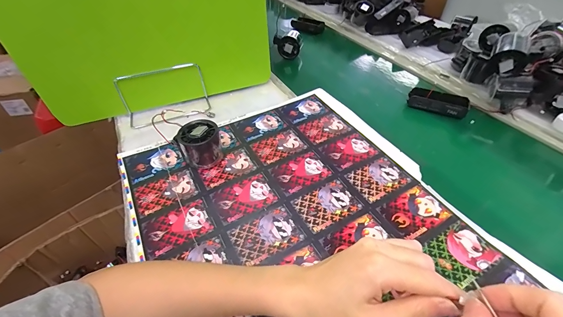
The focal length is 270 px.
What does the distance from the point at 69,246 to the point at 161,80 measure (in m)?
0.438

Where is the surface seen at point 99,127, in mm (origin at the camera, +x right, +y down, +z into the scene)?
(-597, -102, 895)

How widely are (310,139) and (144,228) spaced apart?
27.7cm

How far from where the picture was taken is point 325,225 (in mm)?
345

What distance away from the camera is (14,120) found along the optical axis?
4.929ft

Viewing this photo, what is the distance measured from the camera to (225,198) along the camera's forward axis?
1.224 feet

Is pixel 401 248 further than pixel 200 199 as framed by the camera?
No

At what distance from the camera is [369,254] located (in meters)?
0.192

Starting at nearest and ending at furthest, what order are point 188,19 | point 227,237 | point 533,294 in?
point 533,294, point 227,237, point 188,19

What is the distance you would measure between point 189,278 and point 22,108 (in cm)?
179.8

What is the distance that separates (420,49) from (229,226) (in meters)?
0.703

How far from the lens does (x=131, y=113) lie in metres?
0.525

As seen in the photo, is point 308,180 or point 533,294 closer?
point 533,294

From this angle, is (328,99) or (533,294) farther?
(328,99)

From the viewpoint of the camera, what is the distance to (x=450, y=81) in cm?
61.5

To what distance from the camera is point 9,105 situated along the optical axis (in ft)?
4.682

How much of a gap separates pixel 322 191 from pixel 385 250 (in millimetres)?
184

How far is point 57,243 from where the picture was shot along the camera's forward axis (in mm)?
589

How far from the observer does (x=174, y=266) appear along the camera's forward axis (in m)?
0.254

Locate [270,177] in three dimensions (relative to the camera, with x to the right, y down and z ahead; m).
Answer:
(-0.016, 0.028, 0.399)

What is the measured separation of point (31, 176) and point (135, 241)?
0.851m

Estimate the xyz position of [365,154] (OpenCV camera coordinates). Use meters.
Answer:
(0.132, -0.006, 0.429)

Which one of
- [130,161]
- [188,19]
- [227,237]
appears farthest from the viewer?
[130,161]
